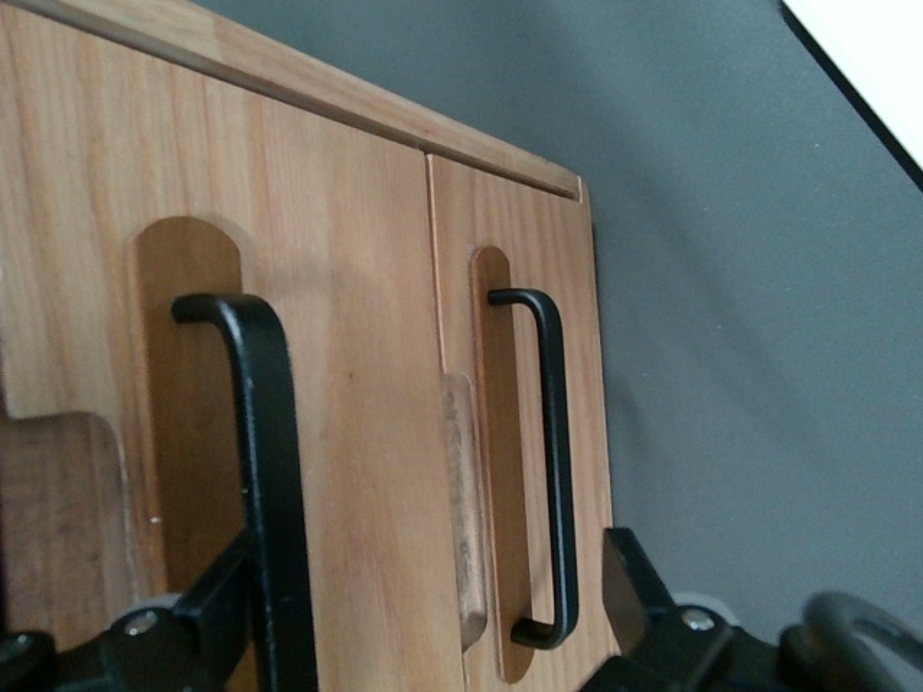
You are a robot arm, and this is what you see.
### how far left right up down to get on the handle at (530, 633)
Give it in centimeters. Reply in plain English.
Getting the TCP in line with the handle at (530, 633) takes 3.8 centimeters to the right and 9.1 centimeters down.

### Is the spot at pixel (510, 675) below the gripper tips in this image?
Yes.

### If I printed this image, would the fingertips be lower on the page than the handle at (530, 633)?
No.

